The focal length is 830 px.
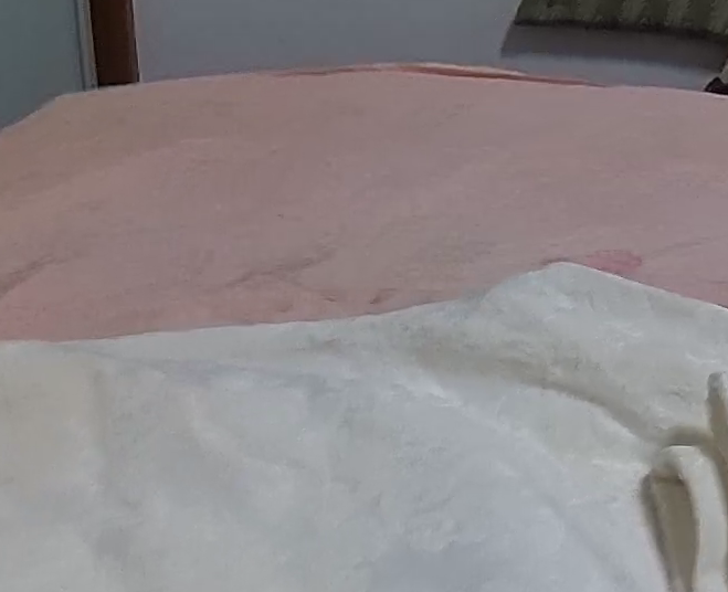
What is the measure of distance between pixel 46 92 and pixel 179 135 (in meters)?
0.97

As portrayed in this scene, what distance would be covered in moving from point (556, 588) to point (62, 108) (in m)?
0.64

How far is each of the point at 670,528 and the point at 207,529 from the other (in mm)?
113

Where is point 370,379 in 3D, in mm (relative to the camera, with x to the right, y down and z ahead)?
(2, 24, 241)

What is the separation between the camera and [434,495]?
196 mm

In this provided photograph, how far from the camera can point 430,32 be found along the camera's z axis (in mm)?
1478

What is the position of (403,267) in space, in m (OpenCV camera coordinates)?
(0.017, -0.012, 0.355)

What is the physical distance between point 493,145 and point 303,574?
0.39m

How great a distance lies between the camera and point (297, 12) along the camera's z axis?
1.51 metres

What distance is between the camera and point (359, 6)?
148.2 cm

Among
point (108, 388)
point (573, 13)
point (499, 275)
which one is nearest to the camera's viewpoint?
point (108, 388)

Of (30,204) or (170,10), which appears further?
(170,10)

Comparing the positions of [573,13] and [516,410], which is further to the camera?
[573,13]

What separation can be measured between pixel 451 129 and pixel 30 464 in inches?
15.81

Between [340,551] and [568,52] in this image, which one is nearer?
[340,551]

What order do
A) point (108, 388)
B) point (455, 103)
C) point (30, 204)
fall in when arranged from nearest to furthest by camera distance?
1. point (108, 388)
2. point (30, 204)
3. point (455, 103)

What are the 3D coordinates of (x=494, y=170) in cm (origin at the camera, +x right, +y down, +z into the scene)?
(7.5, -7.5, 47.7)

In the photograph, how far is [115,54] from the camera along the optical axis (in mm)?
1549

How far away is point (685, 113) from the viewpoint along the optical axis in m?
0.62

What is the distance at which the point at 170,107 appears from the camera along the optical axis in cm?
63.3

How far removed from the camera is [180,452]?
21.6 cm

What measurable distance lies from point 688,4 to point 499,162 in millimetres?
1054

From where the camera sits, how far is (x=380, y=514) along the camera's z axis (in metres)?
0.19
